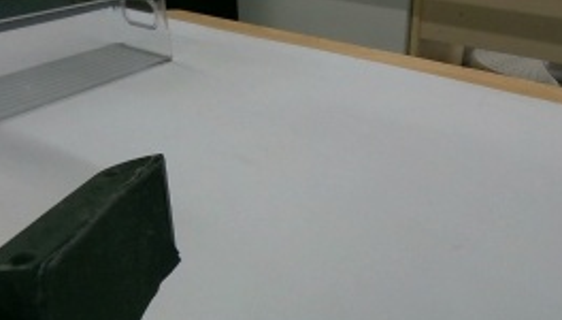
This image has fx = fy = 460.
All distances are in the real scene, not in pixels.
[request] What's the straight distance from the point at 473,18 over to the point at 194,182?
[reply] 134.3 centimetres
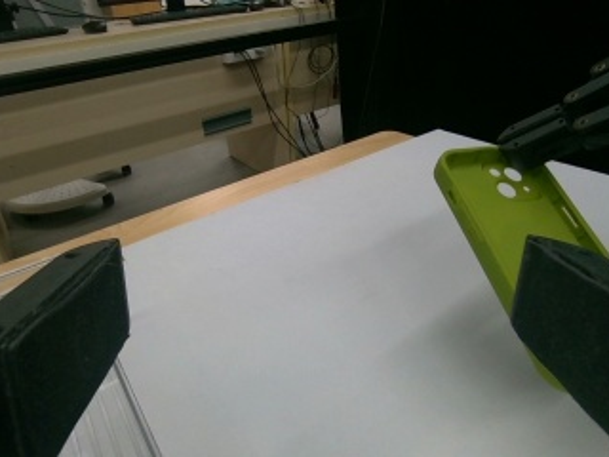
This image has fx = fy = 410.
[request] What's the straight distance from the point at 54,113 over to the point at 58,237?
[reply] 62.6 centimetres
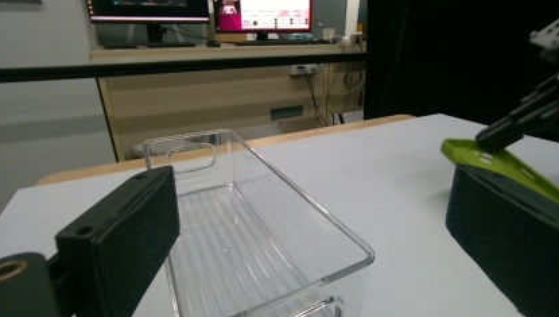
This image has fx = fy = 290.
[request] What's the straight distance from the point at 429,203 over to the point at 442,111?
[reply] 137.3 centimetres
